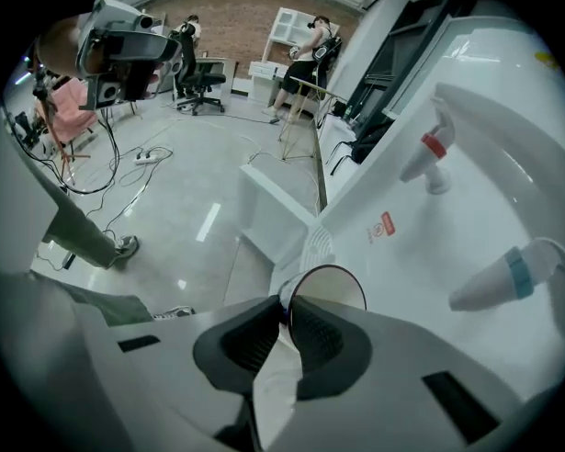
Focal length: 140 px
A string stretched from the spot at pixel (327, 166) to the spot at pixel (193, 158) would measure 115.3 cm.
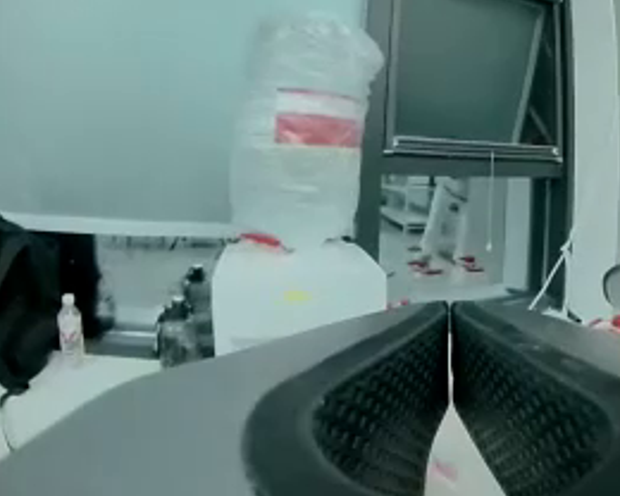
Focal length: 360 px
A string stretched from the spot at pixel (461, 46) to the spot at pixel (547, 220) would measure 94.4 cm.
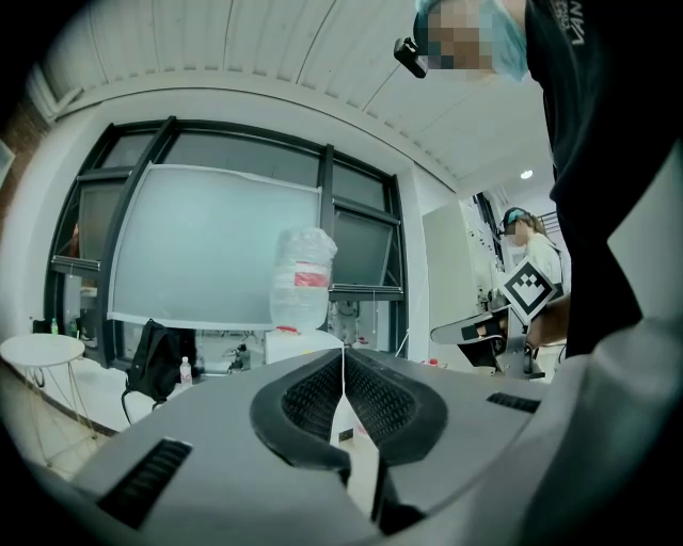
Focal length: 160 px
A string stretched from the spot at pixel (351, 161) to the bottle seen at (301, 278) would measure 175.9 cm.
